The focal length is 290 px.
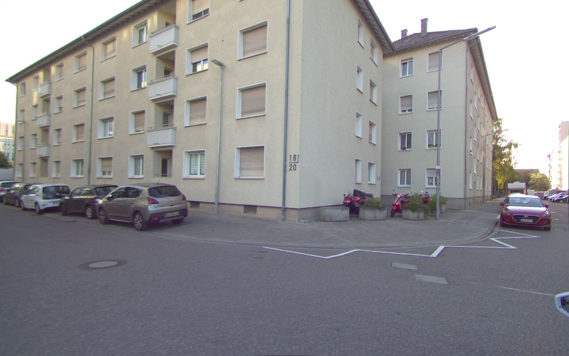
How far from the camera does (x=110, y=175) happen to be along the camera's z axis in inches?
800

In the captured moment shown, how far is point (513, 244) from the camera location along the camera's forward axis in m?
8.46

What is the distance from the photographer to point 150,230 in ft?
32.3

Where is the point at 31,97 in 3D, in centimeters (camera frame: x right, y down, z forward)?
(-2544, -794, 2910)

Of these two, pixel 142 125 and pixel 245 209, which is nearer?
pixel 245 209

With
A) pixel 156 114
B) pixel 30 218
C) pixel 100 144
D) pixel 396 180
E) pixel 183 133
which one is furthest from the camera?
pixel 396 180

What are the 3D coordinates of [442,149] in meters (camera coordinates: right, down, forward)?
(12.69, -2.35, 23.75)

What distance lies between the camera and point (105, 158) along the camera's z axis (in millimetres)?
21386

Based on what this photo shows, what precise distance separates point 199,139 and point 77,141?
14.5 meters

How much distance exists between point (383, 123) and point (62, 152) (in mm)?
28063

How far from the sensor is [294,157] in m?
12.1

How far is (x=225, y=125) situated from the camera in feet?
47.0

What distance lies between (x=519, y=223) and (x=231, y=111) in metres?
14.8

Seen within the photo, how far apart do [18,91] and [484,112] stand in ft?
192

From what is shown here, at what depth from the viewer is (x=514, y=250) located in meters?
7.58

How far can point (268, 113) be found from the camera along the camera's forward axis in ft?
42.5

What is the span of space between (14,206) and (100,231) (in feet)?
39.5

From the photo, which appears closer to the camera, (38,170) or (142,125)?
(142,125)

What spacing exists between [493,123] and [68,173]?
7069cm

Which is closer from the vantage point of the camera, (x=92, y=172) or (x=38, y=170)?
(x=92, y=172)

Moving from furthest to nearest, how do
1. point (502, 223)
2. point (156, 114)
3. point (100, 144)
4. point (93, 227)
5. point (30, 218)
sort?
point (100, 144), point (156, 114), point (502, 223), point (30, 218), point (93, 227)

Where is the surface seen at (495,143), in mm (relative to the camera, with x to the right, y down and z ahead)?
(39404, -6631, 54928)

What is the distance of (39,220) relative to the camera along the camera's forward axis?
11595 millimetres
